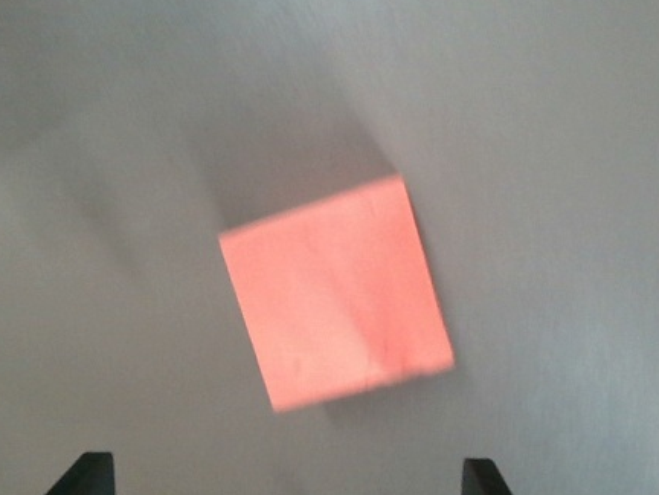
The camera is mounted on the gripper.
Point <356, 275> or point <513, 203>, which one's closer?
point <356, 275>
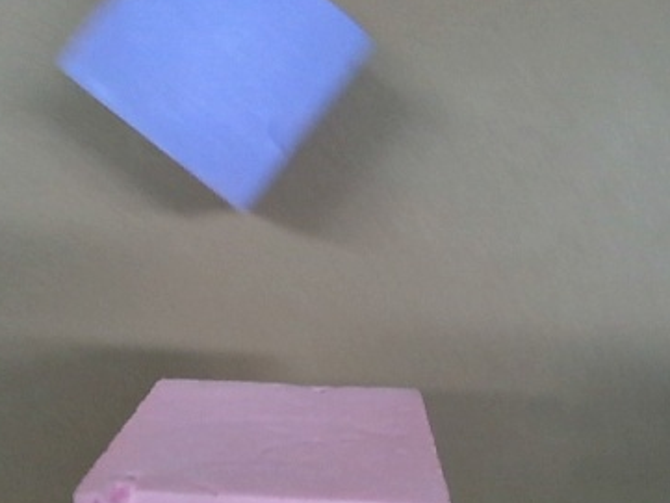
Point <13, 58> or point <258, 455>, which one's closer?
point <258, 455>
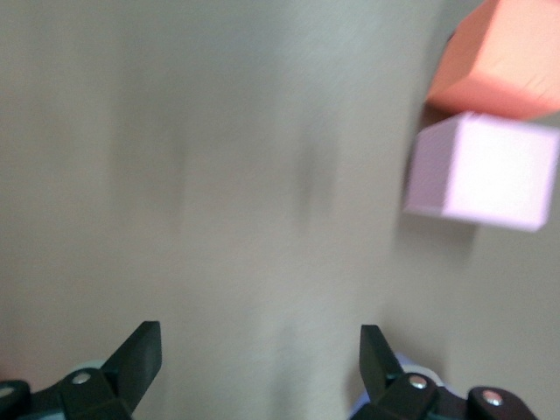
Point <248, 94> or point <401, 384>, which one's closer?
point <401, 384>
